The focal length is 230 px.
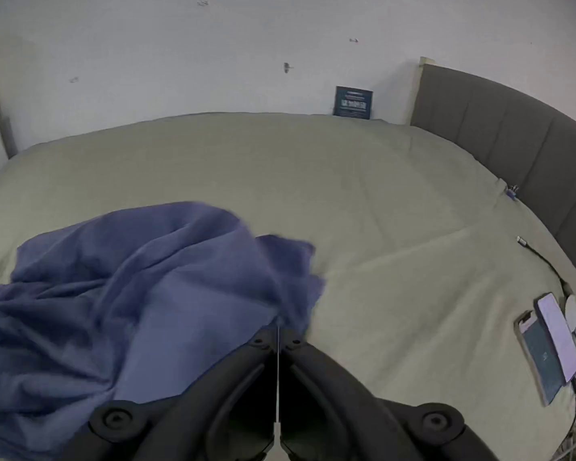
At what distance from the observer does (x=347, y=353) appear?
0.597ft

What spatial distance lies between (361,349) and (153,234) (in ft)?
0.745

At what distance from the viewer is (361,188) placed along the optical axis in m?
0.382

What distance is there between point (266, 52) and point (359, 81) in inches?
16.36

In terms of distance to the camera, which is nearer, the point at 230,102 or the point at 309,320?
the point at 309,320

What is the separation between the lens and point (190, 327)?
15.4 cm

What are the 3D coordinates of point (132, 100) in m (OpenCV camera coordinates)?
(-0.672, -0.560, 0.735)

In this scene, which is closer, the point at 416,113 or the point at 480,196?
the point at 480,196

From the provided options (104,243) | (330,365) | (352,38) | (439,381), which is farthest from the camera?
(352,38)

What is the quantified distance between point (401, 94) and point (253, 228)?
1038mm

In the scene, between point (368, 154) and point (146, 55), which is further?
point (146, 55)

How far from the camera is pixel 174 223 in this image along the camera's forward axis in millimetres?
211

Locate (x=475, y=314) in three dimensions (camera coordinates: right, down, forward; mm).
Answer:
(231, 103, 208)

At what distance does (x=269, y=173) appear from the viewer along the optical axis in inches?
15.68

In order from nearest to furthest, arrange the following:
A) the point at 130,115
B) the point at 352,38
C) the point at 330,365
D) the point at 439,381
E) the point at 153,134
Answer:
the point at 330,365, the point at 439,381, the point at 153,134, the point at 352,38, the point at 130,115

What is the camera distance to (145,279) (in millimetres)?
172

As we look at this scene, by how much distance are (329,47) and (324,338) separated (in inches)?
39.54

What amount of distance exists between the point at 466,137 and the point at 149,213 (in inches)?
34.48

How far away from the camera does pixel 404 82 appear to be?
0.830 meters

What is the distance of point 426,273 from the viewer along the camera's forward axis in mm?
252

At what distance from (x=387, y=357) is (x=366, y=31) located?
108.9 centimetres

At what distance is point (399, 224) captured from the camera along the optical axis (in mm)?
315

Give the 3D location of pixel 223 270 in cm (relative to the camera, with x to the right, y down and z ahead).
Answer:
(-5.3, 3.3, 18.3)
